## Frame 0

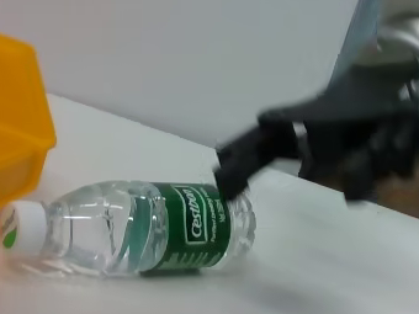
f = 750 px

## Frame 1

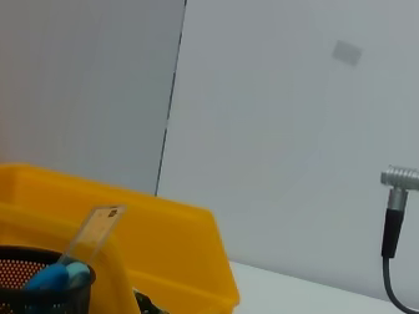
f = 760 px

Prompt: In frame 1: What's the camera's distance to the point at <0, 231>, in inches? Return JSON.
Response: {"estimate_in": 18.9}

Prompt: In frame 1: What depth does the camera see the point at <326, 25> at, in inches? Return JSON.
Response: {"estimate_in": 34.4}

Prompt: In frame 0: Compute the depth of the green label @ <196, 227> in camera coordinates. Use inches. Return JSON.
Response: {"estimate_in": 19.9}

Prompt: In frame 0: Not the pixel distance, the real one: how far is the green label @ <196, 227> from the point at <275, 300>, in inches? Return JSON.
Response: {"estimate_in": 3.4}

